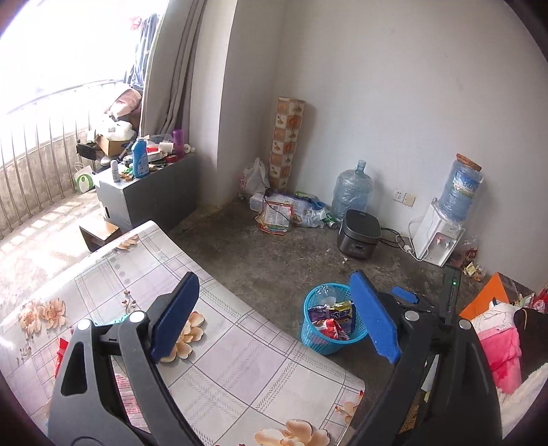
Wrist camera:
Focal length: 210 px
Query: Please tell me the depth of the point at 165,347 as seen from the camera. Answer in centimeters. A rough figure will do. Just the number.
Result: 6
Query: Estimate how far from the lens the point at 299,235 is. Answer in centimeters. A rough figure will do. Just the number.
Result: 137
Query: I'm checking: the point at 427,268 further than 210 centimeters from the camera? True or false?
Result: False.
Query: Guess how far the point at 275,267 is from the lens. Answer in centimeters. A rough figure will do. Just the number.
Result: 110
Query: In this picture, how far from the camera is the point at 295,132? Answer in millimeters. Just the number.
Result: 1481
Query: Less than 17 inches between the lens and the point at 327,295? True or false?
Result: False.
